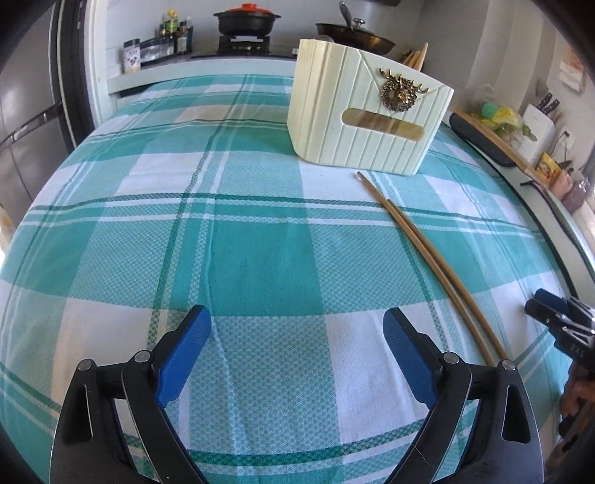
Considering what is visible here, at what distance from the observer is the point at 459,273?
16.3 centimetres

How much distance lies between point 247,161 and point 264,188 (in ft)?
0.157

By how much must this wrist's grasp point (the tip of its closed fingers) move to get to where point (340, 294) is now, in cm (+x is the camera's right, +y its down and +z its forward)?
(2.7, -0.6, 0.6)

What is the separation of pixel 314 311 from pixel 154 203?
0.148m

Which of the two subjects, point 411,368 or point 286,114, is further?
point 286,114

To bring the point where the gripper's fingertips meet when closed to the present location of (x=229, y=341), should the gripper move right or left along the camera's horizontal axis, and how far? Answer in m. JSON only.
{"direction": "left", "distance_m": 0.034}

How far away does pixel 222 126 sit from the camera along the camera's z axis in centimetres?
25.9

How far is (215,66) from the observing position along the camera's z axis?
0.440 metres

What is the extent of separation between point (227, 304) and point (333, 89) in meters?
0.186

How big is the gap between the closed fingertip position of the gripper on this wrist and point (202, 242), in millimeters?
73

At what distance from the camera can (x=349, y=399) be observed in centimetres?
9.7

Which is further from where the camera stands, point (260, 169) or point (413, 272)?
point (260, 169)

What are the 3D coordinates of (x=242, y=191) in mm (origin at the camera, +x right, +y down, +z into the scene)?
(-44, -45, 182)

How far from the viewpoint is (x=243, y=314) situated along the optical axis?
0.119 meters

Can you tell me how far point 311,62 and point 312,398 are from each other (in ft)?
0.825

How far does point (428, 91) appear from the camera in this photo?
15.8cm

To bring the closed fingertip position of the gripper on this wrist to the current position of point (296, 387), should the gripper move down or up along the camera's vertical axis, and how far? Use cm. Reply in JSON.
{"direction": "down", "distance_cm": 3.5}

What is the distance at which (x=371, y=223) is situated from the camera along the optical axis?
18.0 cm

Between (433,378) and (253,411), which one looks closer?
(433,378)

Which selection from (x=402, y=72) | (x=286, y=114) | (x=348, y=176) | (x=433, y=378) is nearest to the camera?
(x=433, y=378)

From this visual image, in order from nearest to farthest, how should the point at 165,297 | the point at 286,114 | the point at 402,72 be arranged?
the point at 165,297 < the point at 402,72 < the point at 286,114

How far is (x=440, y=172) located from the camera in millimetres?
284

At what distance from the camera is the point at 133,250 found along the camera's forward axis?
13.0 cm

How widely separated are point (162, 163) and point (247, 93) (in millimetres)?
284

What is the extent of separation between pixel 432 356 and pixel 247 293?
3.96 inches

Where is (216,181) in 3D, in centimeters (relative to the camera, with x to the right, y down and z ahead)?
(-6.8, -5.6, 18.5)

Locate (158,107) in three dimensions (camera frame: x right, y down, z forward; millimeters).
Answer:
(-251, -254, 308)
